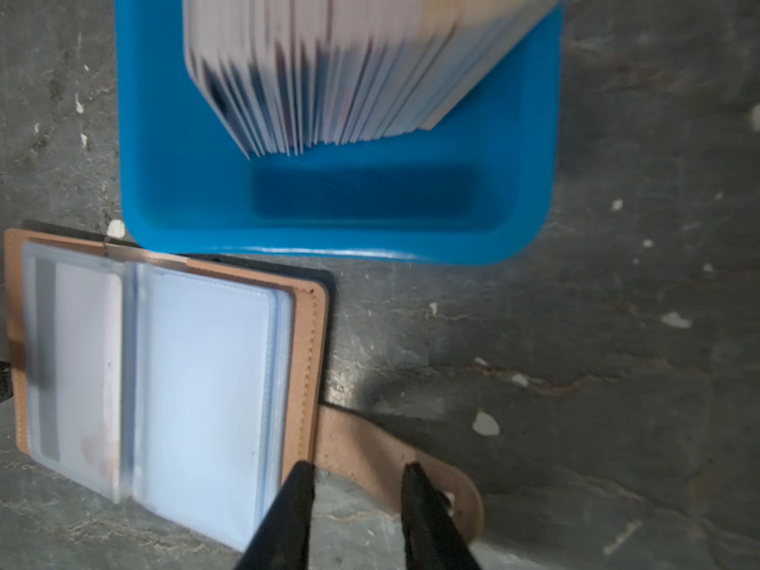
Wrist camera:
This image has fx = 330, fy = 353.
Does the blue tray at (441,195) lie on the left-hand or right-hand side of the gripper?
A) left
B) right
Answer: B
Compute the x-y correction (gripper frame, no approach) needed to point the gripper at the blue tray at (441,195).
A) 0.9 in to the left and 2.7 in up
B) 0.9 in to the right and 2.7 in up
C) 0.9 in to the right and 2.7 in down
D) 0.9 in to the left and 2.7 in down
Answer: B
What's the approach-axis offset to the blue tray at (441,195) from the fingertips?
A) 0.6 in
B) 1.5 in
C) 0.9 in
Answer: B
